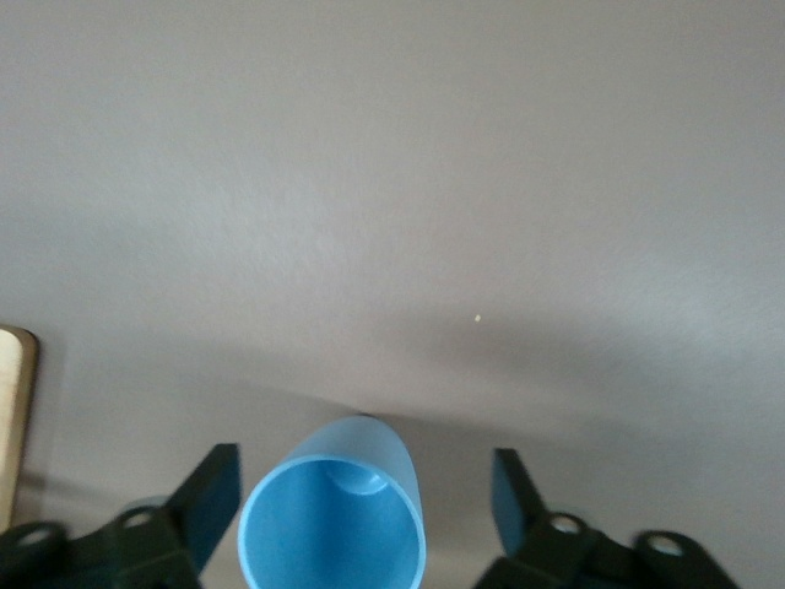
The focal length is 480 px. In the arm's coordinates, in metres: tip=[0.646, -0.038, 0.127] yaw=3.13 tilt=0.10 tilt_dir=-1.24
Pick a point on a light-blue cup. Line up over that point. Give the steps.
Light-blue cup: at (334, 520)
Where the gripper would land: (373, 453)
Gap right in the image ≈ -0.030 m
Gap up in the image ≈ -0.062 m
Image right, in the arm's axes = (cos(yaw), sin(yaw)) = (cos(3.13), sin(3.13)) = (-1.000, 0.012)
Image up, in the arm's axes = (-sin(yaw), cos(yaw)) = (-0.012, -1.000)
Move = gap right × image right + gap up × image up = -0.030 × (-1.000, 0.012) + (-0.062) × (-0.012, -1.000) = (0.031, 0.062) m
New position = tip + move = (0.646, -0.038) + (0.031, 0.062) = (0.677, 0.024) m
Distance to move = √(0.031² + 0.062²) = 0.069 m
Lined up to begin with (within 0.02 m)? 0.069 ≥ 0.02, so no
